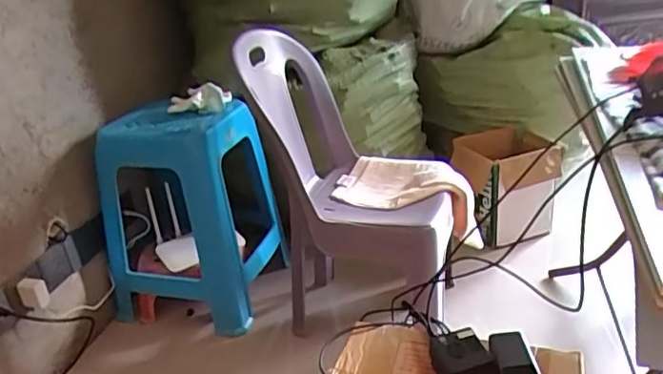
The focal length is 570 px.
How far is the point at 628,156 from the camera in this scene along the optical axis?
0.82m

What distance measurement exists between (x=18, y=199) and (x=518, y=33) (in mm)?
1451

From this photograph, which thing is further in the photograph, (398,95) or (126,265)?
(398,95)

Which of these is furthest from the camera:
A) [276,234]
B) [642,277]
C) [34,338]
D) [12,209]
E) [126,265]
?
[276,234]

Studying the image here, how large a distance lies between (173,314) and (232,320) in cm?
15.8

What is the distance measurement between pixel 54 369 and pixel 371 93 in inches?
38.89

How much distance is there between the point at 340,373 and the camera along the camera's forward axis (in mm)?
905

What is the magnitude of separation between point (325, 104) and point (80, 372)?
804 millimetres

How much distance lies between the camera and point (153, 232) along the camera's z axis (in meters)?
1.39

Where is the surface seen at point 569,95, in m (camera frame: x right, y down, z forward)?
(0.696, -0.266, 1.681)

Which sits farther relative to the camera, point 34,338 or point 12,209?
point 34,338

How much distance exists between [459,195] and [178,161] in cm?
60.4

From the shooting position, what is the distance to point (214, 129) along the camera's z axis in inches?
50.04

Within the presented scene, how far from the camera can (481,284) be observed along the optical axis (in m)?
1.41

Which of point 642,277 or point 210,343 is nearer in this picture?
point 642,277

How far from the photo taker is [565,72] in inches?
60.96

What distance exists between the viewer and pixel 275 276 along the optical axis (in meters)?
1.52

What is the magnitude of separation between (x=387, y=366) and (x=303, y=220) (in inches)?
13.91

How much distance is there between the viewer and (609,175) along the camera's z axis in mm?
827

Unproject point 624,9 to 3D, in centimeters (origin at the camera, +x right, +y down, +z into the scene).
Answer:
(126.3, -76.6, 247.7)

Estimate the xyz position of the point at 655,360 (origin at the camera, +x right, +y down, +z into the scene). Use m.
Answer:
(0.353, 0.188, 0.625)

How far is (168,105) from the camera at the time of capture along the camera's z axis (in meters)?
1.31

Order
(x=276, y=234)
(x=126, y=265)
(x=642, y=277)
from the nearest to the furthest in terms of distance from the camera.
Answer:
(x=642, y=277)
(x=126, y=265)
(x=276, y=234)
